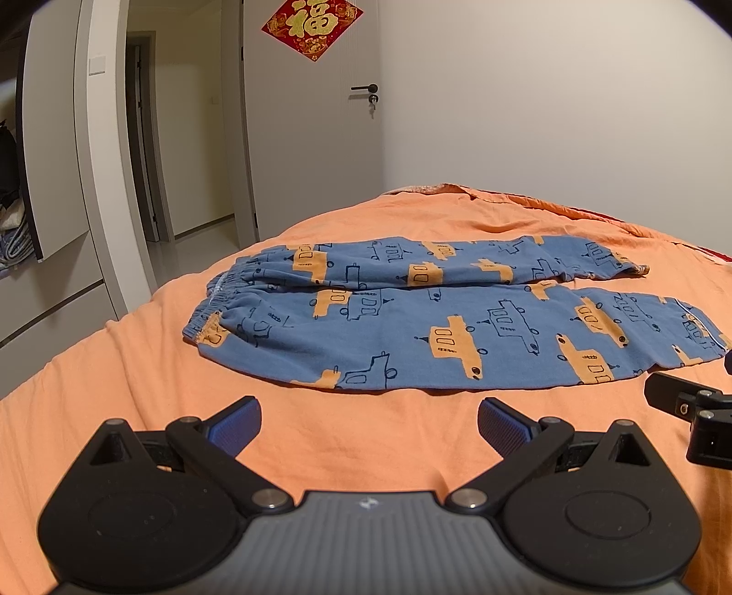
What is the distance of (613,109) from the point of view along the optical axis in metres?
1.184

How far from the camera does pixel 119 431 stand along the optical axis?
0.240 feet

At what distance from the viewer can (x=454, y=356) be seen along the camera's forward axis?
0.289 m

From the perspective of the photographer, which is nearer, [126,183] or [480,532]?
[480,532]

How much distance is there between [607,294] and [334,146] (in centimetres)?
180.4

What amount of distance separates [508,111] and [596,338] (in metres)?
1.692

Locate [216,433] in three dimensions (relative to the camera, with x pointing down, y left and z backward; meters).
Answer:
(0.038, 0.051, -0.098)

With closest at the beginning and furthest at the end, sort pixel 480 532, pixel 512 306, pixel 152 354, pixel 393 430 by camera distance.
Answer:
pixel 480 532
pixel 393 430
pixel 152 354
pixel 512 306

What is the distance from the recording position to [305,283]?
39.7 centimetres

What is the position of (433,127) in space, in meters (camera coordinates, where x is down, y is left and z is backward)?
(-1.069, -0.347, -1.693)

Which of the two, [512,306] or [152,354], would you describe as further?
[512,306]

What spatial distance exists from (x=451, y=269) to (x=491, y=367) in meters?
0.163

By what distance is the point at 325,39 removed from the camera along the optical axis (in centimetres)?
146.1

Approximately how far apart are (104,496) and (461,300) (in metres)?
0.373

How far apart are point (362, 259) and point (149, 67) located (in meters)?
3.209

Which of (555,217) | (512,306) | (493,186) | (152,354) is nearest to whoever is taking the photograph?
(152,354)

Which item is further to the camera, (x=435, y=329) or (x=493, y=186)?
(x=493, y=186)

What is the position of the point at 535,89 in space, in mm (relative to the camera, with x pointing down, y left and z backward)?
(-1197, -856, -1348)

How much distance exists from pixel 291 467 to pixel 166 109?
328.2cm

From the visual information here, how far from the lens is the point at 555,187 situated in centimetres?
154.9

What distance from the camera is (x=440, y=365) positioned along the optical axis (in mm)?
278

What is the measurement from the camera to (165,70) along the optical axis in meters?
1.987

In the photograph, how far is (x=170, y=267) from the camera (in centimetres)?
215.2
